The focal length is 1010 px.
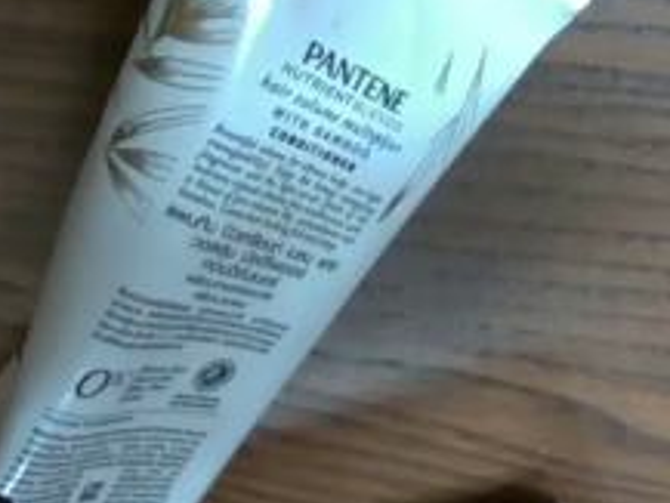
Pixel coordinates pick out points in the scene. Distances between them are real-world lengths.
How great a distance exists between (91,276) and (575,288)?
0.10m

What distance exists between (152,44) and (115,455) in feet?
0.25

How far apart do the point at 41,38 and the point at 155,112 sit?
0.05 metres

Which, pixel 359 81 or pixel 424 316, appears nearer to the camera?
pixel 359 81

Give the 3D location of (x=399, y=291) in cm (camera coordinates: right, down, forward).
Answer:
(1.5, 0.9, 21.8)

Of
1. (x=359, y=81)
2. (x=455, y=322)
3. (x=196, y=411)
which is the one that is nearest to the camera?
(x=359, y=81)

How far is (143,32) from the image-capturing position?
0.17 metres

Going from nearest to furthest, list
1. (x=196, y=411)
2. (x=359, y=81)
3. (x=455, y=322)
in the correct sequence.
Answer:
(x=359, y=81) → (x=196, y=411) → (x=455, y=322)

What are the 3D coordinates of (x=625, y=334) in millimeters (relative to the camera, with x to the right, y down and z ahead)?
(65, 19, 218)

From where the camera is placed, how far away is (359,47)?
16.8 centimetres

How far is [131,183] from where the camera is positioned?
0.17 m

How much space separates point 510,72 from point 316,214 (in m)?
0.04

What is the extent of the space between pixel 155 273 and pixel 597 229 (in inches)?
3.66

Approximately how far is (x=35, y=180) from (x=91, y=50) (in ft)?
0.10

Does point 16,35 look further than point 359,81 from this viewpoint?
Yes

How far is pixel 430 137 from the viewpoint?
18.2 cm

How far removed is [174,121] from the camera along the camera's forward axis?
163 mm

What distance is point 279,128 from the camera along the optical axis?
168 millimetres

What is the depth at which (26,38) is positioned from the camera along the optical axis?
0.20m

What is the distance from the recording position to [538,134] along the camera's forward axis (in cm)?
20.3

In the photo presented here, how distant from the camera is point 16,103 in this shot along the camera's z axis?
209 millimetres

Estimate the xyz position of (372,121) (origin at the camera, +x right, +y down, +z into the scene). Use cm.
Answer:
(0.7, -2.2, 17.5)

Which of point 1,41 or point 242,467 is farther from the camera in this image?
point 242,467
